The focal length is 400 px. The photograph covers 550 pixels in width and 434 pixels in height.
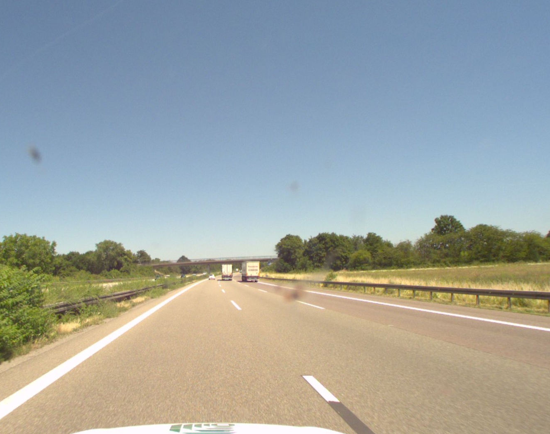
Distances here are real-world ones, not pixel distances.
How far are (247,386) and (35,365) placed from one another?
12.4ft

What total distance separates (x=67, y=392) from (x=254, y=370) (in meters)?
2.84

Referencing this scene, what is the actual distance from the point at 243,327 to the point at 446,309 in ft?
35.6

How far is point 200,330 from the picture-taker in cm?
1067

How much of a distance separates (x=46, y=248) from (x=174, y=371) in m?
60.9

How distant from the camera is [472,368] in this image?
22.6 feet

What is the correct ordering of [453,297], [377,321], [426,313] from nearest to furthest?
[377,321], [426,313], [453,297]

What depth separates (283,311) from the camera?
55.5 feet

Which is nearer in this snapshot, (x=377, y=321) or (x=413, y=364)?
(x=413, y=364)

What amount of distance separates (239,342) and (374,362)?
116 inches

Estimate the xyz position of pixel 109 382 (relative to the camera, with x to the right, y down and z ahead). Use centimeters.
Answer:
(-236, 233, 517)

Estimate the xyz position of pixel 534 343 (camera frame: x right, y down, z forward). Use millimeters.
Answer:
(5459, 2764, 9622)

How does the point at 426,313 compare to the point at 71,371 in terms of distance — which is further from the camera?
the point at 426,313

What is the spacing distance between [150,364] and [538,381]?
574cm

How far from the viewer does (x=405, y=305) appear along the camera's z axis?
20541 millimetres

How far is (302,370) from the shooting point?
6.30 metres

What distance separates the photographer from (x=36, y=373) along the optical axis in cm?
548

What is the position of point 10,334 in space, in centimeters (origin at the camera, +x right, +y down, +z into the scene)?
(-498, 214, 655)

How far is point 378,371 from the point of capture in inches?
254

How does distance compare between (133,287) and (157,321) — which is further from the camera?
(133,287)

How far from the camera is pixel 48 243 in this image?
57.1 m

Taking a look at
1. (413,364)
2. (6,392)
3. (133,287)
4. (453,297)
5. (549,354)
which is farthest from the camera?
(453,297)

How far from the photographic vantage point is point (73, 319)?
1130 centimetres
